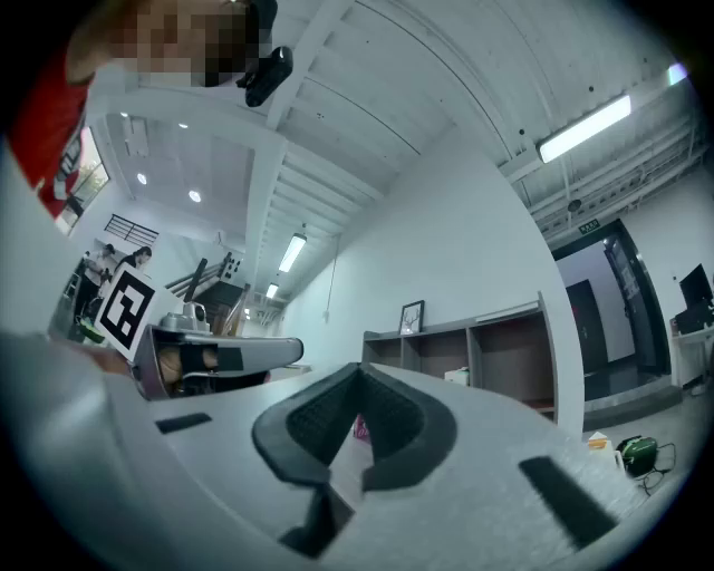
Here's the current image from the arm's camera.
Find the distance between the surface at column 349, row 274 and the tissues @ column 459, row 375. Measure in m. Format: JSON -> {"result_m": 1.42}
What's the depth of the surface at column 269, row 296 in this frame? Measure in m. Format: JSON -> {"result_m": 4.34}
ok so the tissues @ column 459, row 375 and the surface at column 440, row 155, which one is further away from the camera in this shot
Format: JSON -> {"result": "surface at column 440, row 155"}
